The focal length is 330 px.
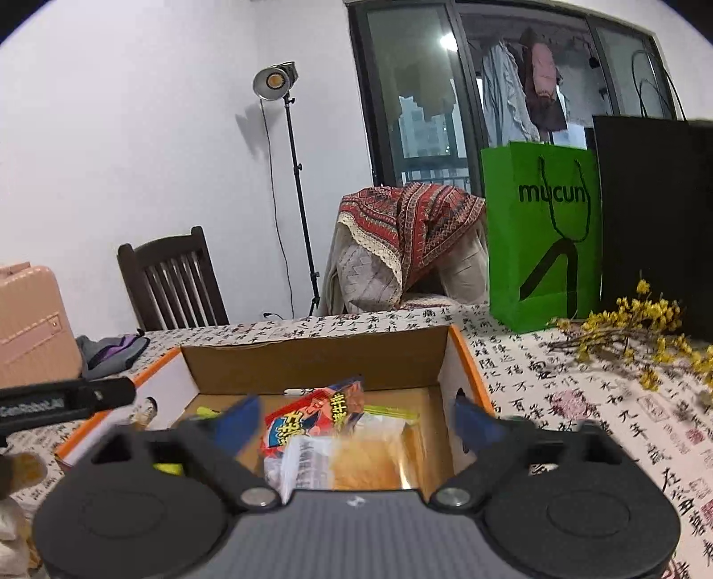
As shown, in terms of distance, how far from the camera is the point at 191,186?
1.08 metres

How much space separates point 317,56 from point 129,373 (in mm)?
1850

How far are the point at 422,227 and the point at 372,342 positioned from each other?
73.4 cm

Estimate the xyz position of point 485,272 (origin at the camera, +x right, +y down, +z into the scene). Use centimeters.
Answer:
(45.3, -17.4, 110.7)

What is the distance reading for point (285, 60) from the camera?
1398 mm

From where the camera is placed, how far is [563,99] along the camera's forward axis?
187.1 centimetres

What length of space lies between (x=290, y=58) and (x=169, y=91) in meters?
0.88

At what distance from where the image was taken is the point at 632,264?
34.8 centimetres

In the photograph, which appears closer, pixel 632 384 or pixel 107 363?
pixel 632 384

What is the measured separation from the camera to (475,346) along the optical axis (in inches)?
16.46

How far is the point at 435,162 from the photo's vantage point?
70.75 inches

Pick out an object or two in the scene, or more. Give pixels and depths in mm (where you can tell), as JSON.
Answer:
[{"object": "red snack bag", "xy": [312, 423], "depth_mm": 254}, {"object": "clear-wrapped bread packet", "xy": [366, 463]}, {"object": "black bag", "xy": [655, 214]}, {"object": "box", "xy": [312, 352], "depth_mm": 348}, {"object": "green paper bag", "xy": [542, 232], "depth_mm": 386}]

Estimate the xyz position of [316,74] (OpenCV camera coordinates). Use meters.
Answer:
(-0.227, -1.368, 1.451)

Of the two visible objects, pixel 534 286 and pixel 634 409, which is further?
pixel 534 286

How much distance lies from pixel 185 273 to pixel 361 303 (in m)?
0.60

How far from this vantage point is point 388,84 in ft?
5.21

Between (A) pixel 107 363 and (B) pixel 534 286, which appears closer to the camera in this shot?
(B) pixel 534 286

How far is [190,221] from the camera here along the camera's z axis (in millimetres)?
1085
